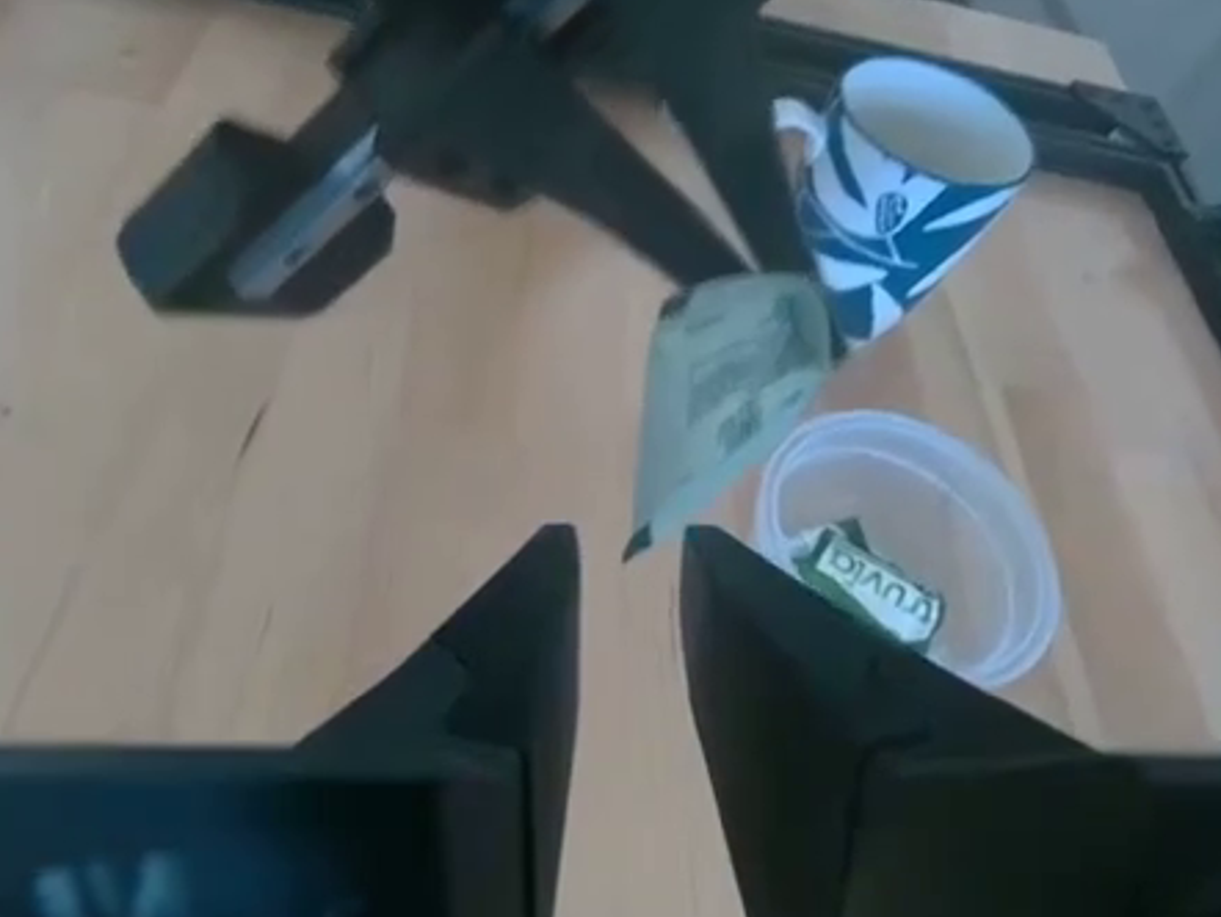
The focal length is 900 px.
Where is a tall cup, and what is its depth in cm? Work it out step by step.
Location: (915, 142)
Edge pixels: (857, 64), (949, 268)
Size in the image = √((949 - 857)² + (268 - 64)²) = 224 px
True size ≈ 9.2 cm
Distance from the camera = focal length · true size / size in the image = 900 · 9.2 / 224 = 37.0 cm
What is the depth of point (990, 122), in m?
0.363
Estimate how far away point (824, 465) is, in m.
0.334
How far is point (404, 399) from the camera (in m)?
0.363
